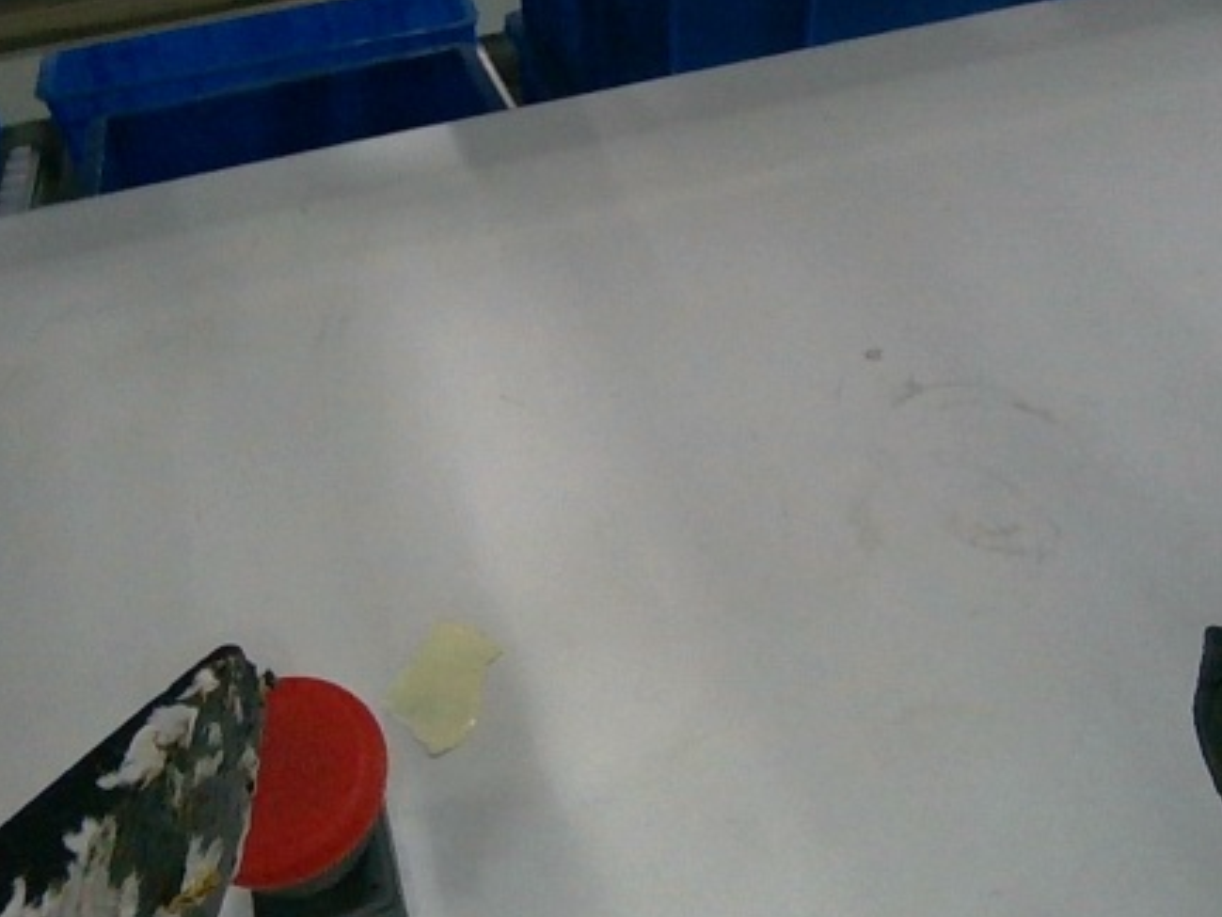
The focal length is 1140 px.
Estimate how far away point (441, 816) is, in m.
0.27
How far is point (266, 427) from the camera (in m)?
0.35
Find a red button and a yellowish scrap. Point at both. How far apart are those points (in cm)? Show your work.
Red button: pixel (311, 782), depth ~ 19.8 cm
Yellowish scrap: pixel (447, 687), depth ~ 28.9 cm
Gap across the image ~ 1.0 cm
Depth gap = 28.9 - 19.8 = 9.1 cm
Straight-line distance = sqrt(gap across the image**2 + depth gap**2) = sqrt(1.0**2 + 9.1**2) = 9.2 cm
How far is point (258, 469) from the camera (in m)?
0.34
